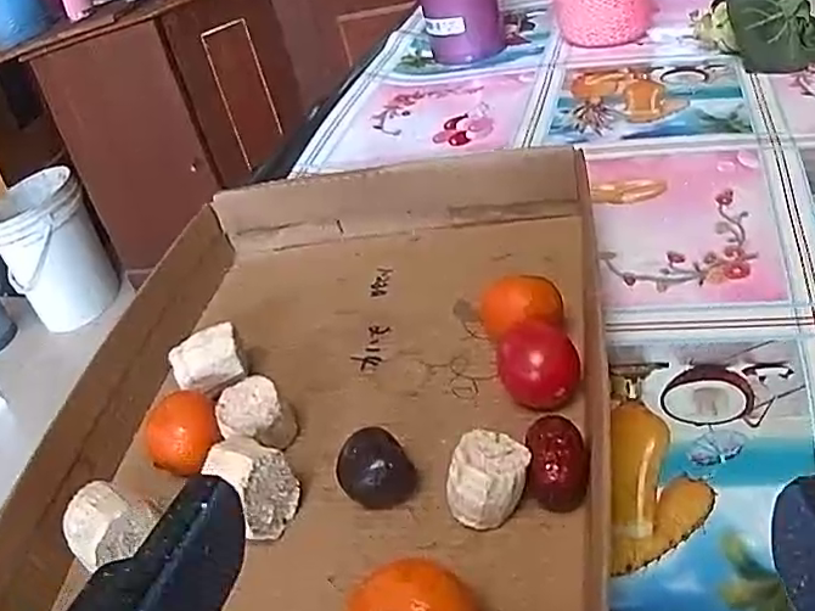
To widen the gap between the red date and the dark plum by moving only the red date, should it be shoved left or right in the image? -> right
Tapping the red date on its left edge sends it which way, away from the centre or toward the centre of the image? -> away from the centre
If a caption for this image read 'the dark plum is on the right, the tomato at (539, 364) is on the left', would the caption contain an error? -> yes
If the photo were rotated 90 degrees clockwise, which would be further right: the tomato at (539, 364) or the dark plum? -> the tomato
If this image were a map with north pointing down, which of the tomato at (539, 364) or the red date would lie further north? -> the red date
